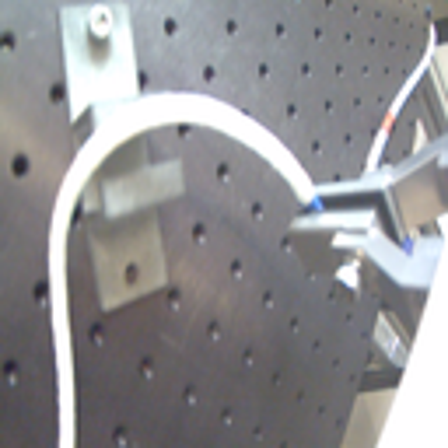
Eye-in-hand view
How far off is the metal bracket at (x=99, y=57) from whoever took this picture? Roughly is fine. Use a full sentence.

The camera depth at the metal bracket at (x=99, y=57) is 12 cm.

